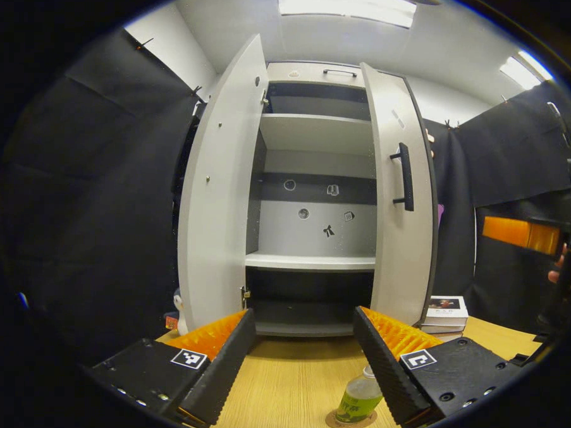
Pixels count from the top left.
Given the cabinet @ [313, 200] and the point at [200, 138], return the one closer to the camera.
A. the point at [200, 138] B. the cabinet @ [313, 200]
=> A
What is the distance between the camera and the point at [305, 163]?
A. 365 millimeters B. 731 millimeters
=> B
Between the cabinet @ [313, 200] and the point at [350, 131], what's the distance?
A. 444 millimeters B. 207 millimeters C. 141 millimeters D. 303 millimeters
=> D
